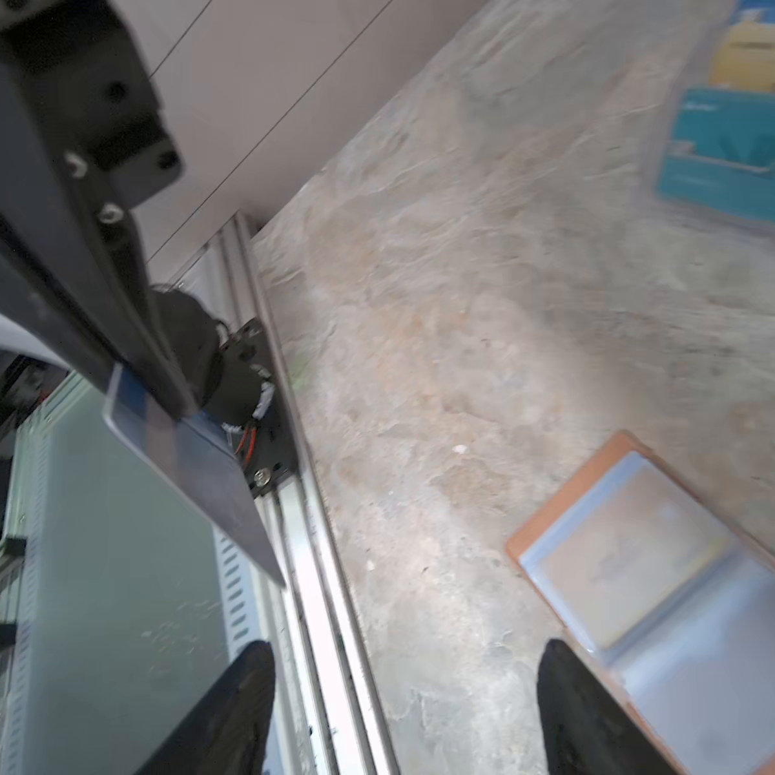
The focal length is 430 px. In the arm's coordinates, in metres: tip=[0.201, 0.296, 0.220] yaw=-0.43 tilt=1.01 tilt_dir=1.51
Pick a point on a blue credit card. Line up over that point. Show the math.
Blue credit card: at (180, 437)
Where the gripper would land: (566, 648)
Error right in the picture ≈ -0.050 m
Error up in the picture ≈ 0.051 m
Picture right, in the arm's axes = (cos(yaw), sin(yaw)) = (cos(-0.43), sin(-0.43)) = (0.909, -0.417)
Picture up, in the arm's axes = (-sin(yaw), cos(yaw)) = (0.417, 0.909)
Move = error right * picture right + error up * picture up = -0.050 * (0.909, -0.417) + 0.051 * (0.417, 0.909) = (-0.024, 0.067) m
Target = tip + move = (0.201, 0.296) + (-0.024, 0.067) = (0.177, 0.363) m
Distance to move = sqrt((-0.024)^2 + 0.067^2) = 0.071 m
Lined up before moving (within 0.02 m)? 0.071 >= 0.02, so no
